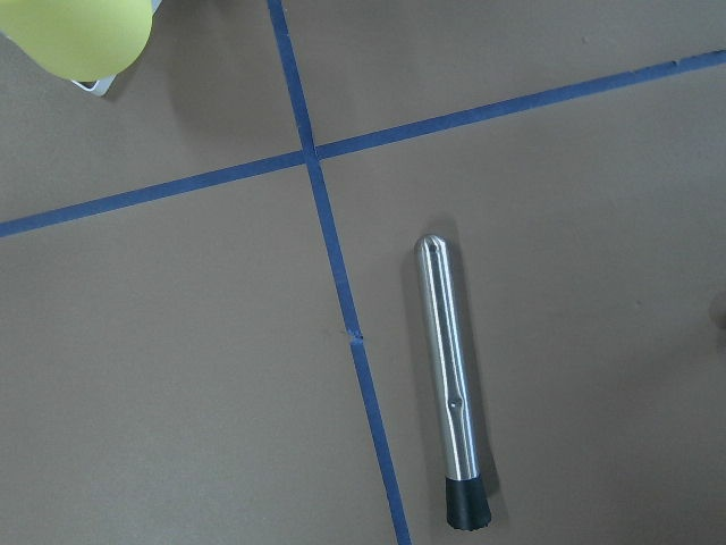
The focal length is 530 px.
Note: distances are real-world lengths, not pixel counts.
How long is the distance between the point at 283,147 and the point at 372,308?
0.13 metres

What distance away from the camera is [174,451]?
1.294 feet

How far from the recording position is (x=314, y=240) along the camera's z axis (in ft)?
1.25

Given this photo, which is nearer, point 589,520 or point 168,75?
point 168,75

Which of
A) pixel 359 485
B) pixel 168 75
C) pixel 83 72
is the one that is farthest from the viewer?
pixel 359 485

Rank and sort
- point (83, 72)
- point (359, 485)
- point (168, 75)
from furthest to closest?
point (359, 485) → point (168, 75) → point (83, 72)

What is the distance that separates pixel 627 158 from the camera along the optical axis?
14.83 inches

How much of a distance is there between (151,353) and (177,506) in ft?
0.39

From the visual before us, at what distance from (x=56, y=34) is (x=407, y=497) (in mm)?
365

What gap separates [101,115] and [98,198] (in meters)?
0.06

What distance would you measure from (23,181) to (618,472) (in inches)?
19.19

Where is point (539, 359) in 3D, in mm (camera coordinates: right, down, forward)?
(129, 62, 389)

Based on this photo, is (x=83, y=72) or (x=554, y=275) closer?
(x=83, y=72)

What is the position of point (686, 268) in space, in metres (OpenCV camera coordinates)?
(0.235, -0.005, 0.383)

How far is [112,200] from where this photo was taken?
14.93 inches

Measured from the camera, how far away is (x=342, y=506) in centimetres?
39.8

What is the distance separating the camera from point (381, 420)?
0.39 meters

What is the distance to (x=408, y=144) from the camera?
376 millimetres

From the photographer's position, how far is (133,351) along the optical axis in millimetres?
388

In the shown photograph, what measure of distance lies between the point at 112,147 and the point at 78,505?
269 mm

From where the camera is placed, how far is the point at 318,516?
1.307 ft

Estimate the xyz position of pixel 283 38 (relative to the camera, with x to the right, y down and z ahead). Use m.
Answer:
(-0.056, -0.167, 0.370)
